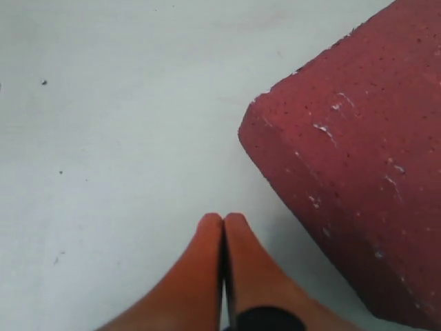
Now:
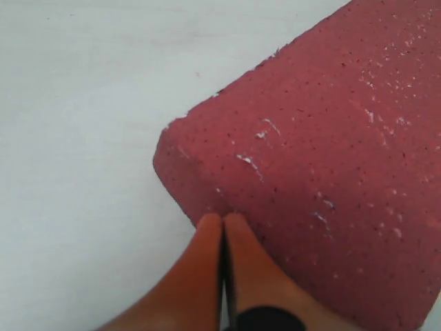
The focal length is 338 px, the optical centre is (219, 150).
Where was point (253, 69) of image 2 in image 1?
[330, 48]
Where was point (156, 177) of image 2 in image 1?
[240, 146]
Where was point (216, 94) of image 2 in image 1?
[295, 72]
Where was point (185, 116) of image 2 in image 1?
[268, 91]
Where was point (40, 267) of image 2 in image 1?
[153, 212]
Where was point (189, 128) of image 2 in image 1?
[271, 102]
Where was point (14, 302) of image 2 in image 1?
[135, 236]
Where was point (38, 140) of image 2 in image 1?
[149, 114]
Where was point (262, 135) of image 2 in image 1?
[337, 107]
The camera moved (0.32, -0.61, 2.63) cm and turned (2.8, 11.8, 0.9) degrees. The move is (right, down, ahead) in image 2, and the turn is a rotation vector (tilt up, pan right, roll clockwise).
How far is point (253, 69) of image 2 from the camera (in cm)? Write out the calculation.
Same point in image 1: (330, 48)
Lens distortion: small
With the camera's turn undone = (330, 48) rotated by (-2.8, -11.8, -0.9) degrees = (254, 69)
Disparity in x = 254 - 253 = 1 px, too small to triangulate
Depth ≈ 15.0 cm
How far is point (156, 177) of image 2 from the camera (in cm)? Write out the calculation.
Same point in image 1: (240, 146)
Lens distortion: small
With the camera's turn undone = (240, 146) rotated by (-2.8, -11.8, -0.9) degrees = (170, 163)
Disparity in x = 170 - 156 = 14 px
Pixels from centre = 170 - 219 = -49 px
Depth = (focal length × move right - pixels from centre × move ahead) / disparity = (338 × 0.32 - (-49) × 2.63) / 14 = (108.16 - (-128.87)) / 14 = 237.03 / 14 = 16.9 cm
